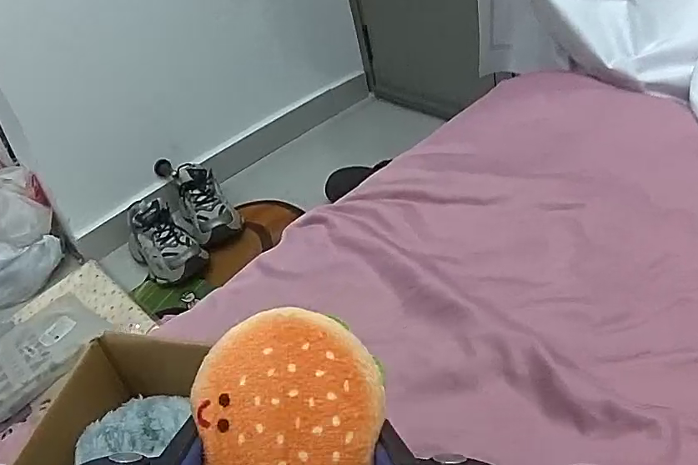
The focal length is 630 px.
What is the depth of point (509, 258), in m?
0.41
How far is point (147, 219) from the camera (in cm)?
125.3
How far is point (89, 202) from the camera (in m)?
1.36
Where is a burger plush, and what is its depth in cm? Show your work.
Pixel: (290, 428)
Endpoints: (204, 446), (385, 415)
Apparent size = √((385 - 204)² + (446 - 415)²) = 184 px
Actual size ≈ 3.7 cm
Distance from the camera = focal length × actual size / apparent size = 630 × 3.7 / 184 = 12.7 cm
